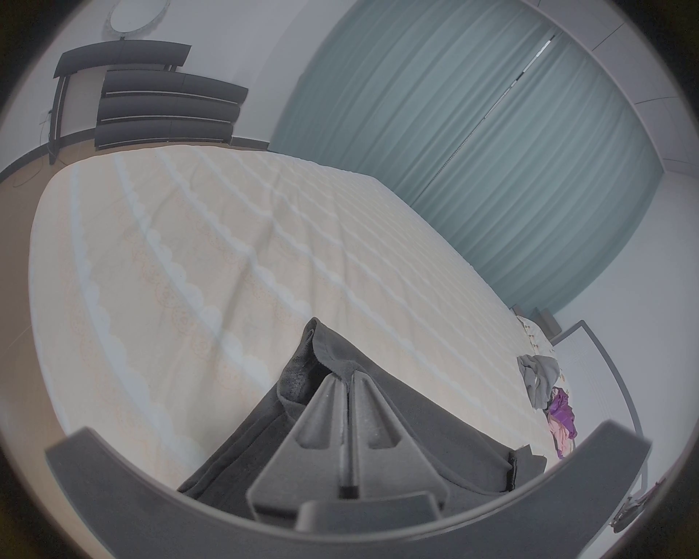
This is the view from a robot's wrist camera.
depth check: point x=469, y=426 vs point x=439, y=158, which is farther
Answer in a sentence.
The more distant is point x=439, y=158.
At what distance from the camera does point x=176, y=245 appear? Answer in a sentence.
The camera is 14.6 cm from point x=176, y=245.
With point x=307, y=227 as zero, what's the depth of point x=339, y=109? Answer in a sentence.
That's about 101.7 cm.
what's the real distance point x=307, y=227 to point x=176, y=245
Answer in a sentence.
I'd say 19.2 cm.
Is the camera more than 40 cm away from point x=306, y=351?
No.
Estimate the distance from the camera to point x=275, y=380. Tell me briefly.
13.2 cm.
